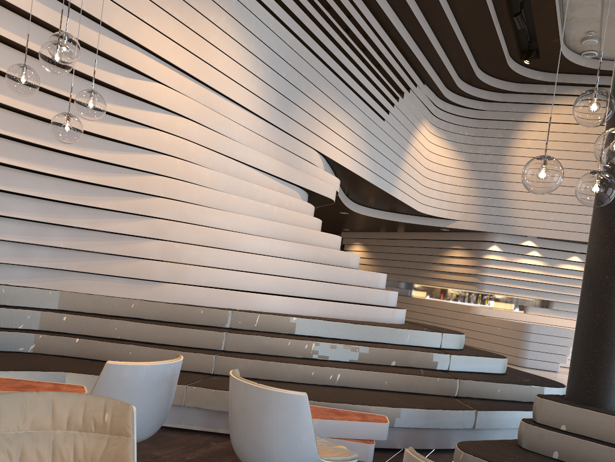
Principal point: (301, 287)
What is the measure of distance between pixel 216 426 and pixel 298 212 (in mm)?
2661

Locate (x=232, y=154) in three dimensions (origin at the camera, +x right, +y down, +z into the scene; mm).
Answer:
(-678, -1304, 5183)

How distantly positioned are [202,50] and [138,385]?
127 inches

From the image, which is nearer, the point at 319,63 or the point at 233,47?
the point at 233,47

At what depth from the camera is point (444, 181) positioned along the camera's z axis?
1118 centimetres

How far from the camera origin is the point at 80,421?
1942 millimetres

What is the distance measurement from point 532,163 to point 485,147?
967 centimetres

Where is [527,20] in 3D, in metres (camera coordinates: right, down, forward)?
(3.84, -4.55, 9.02)

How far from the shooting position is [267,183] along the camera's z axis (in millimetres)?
5782

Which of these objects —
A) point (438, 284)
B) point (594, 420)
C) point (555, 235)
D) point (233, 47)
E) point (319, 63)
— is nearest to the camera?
point (594, 420)

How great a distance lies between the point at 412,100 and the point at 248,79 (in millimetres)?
5283

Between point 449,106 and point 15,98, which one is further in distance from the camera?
point 449,106

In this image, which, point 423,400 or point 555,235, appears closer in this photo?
point 423,400

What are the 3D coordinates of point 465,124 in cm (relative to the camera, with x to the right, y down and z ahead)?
(347, -346, 1121)

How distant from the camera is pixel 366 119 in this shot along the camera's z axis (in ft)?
26.0

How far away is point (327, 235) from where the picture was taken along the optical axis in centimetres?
586

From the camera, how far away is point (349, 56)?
724 cm

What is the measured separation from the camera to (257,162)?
555 cm

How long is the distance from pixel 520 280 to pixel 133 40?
10097 mm

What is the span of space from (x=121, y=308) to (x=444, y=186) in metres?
8.40

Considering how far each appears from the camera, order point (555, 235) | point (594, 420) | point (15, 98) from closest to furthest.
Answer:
point (594, 420) < point (15, 98) < point (555, 235)

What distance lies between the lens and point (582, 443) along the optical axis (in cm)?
329

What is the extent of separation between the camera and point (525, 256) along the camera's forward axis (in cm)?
1147
